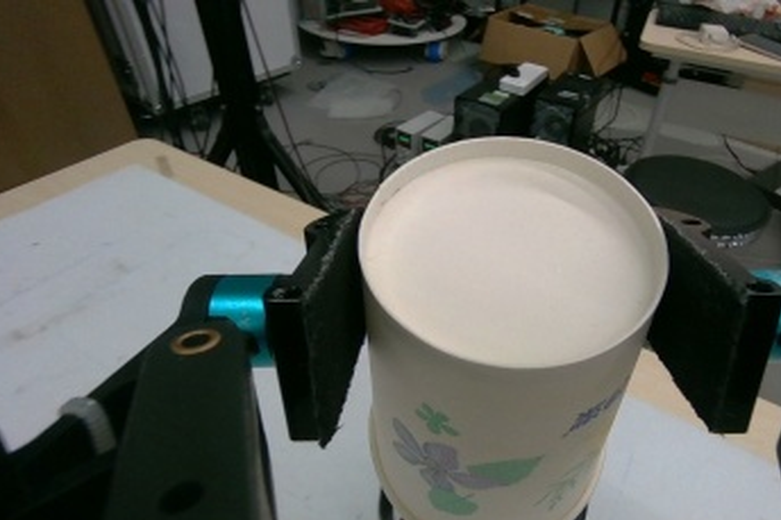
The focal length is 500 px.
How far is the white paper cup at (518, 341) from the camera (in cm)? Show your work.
Real size ≈ 4.9 cm
Edge pixels: (368, 341), (641, 341)
Size in the image = 641 − 368 = 273 px
Depth = focal length × real size ÷ size in the image = 500 × 4.9 ÷ 273 = 9.0 cm
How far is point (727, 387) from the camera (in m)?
0.08
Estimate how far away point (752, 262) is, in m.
1.64
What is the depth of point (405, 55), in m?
2.96
